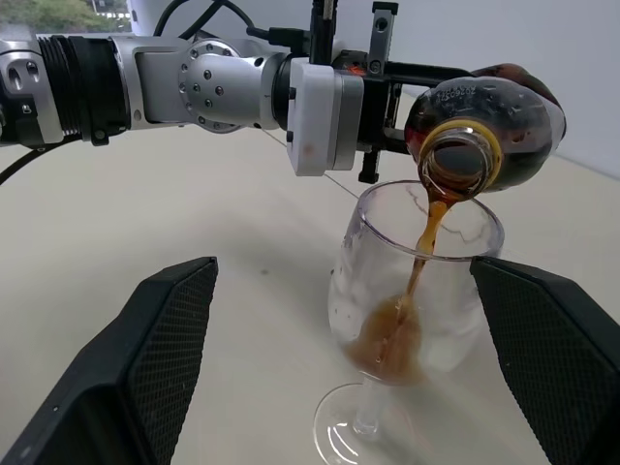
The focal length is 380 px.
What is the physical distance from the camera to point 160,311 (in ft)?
0.225

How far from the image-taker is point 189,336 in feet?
0.264

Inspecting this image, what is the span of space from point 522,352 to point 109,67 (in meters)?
0.267

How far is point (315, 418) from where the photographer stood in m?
0.258

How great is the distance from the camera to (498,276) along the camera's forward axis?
9.1 cm

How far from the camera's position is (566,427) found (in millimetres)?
67

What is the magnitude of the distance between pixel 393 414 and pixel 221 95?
24.6cm

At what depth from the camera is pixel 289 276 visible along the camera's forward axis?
1.201ft

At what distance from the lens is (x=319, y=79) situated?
0.180 m

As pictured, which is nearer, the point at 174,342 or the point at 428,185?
the point at 174,342

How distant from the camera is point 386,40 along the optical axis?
186 mm

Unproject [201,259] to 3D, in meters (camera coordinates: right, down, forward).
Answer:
(-0.027, 0.007, 0.098)

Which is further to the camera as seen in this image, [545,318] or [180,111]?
[180,111]

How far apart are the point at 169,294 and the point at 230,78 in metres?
0.203

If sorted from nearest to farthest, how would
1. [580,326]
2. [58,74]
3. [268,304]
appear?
[580,326], [58,74], [268,304]

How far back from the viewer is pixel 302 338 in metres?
0.310

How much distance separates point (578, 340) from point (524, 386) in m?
0.021

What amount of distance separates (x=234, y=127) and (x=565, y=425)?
9.99 inches

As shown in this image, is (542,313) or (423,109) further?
(423,109)

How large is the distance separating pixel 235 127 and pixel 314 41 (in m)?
0.101

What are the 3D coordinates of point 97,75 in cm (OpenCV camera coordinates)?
(-13.1, -9.9, 23.7)

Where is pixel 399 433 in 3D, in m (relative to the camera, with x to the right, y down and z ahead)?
(0.063, 0.135, 0.252)

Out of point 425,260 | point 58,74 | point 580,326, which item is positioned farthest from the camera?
point 58,74
